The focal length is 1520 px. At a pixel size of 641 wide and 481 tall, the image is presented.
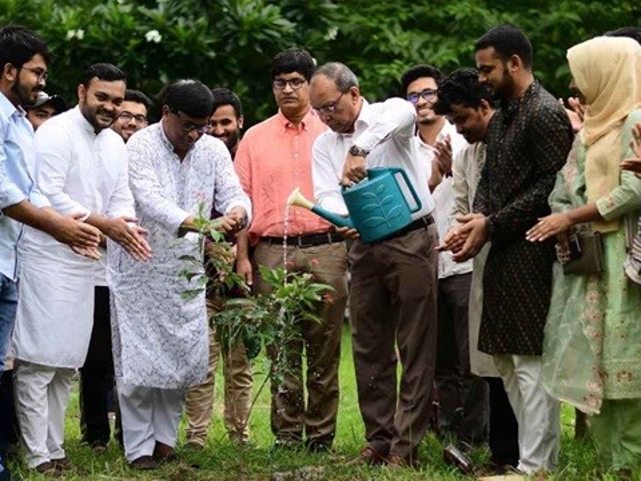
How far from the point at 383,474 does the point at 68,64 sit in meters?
7.08

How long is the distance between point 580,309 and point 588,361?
0.78 feet

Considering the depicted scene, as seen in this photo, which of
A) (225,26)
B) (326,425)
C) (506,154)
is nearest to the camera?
(506,154)

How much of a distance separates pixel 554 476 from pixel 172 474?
6.19 feet

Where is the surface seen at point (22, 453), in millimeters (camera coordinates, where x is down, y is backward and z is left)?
(1089, -7762, 1525)

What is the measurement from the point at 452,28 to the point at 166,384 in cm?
857

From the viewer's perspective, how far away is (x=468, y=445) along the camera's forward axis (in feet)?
26.9

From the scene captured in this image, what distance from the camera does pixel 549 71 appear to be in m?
15.6

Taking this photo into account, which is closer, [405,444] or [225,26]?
[405,444]

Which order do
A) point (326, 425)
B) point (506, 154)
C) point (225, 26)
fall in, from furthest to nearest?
point (225, 26) → point (326, 425) → point (506, 154)

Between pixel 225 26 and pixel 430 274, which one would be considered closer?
pixel 430 274

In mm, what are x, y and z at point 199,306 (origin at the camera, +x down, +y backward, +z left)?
(350, -8063, 641)

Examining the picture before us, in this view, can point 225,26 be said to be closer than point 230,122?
No

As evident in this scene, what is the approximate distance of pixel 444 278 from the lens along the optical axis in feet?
27.8

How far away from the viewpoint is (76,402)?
11149 mm

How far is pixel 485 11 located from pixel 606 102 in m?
8.94

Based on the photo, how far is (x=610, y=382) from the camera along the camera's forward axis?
6.74 m

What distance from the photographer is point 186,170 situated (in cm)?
821

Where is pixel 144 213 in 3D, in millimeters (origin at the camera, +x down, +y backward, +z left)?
(-145, -8074, 933)

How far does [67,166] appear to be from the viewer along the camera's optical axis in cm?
781

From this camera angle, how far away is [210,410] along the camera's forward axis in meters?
8.95

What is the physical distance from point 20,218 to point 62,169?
2.44ft

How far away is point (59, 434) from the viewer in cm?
792
